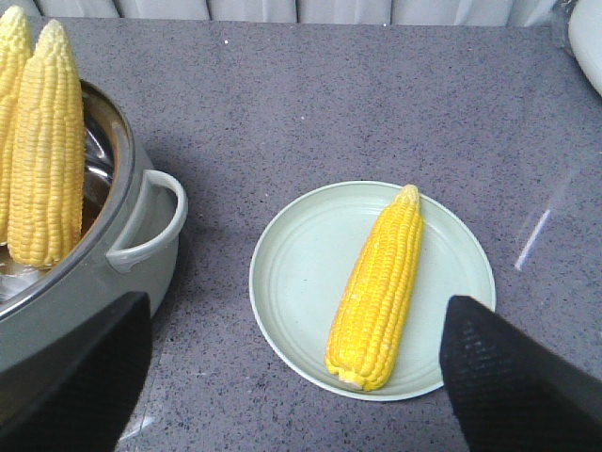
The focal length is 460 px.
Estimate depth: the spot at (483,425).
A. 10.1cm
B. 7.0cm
A. 10.1cm
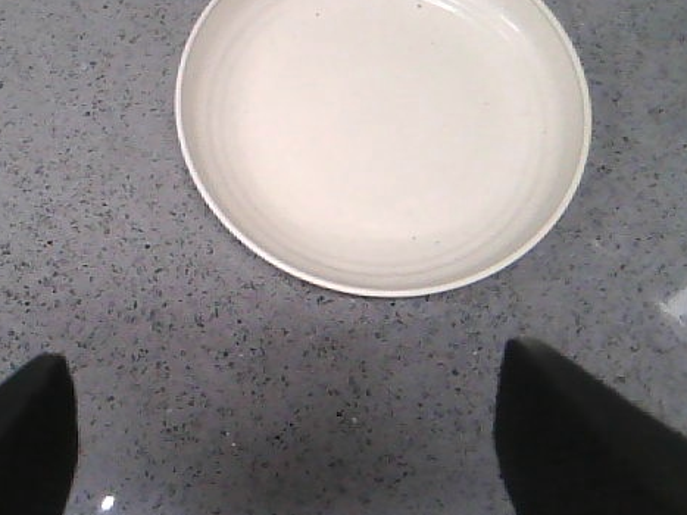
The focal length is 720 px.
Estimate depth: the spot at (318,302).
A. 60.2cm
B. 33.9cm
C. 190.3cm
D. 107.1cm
B. 33.9cm
